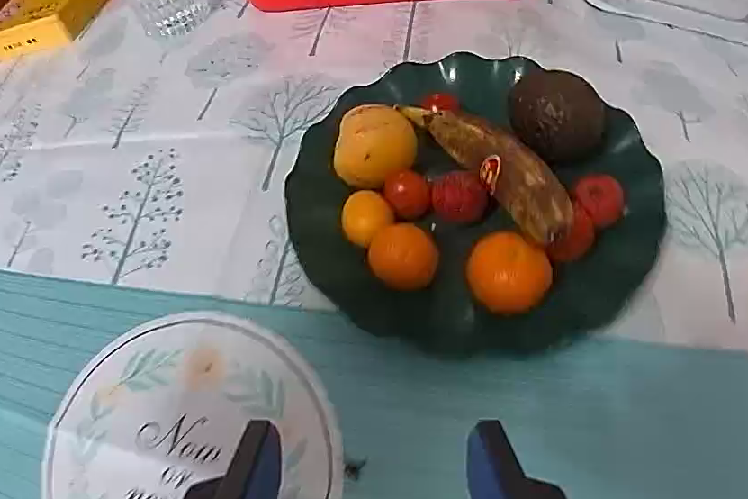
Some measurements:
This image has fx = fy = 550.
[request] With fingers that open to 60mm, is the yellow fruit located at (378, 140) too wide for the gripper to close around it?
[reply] no
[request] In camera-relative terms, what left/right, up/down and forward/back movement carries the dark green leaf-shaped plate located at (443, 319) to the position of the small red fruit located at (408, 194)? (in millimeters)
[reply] left 18mm; up 75mm; forward 24mm
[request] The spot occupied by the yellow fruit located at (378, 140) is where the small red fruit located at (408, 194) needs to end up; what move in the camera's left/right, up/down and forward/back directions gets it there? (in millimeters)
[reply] left 18mm; up 33mm; back 3mm
